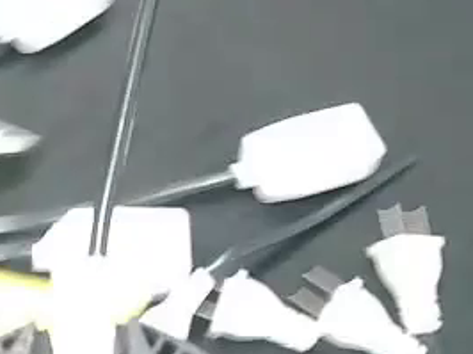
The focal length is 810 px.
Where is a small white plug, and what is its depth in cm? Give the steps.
Pixel: (251, 312)
Edge pixels: (217, 301), (312, 318)
Span in pixels = √((312 - 217)² + (318 - 301)²) = 97 px
Actual span ≈ 3.8 cm
Distance from the camera = focal length · actual span / span in pixels = 810 · 3.8 / 97 = 31.7 cm
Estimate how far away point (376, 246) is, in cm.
33.2
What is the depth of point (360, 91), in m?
0.37
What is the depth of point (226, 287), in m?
0.31
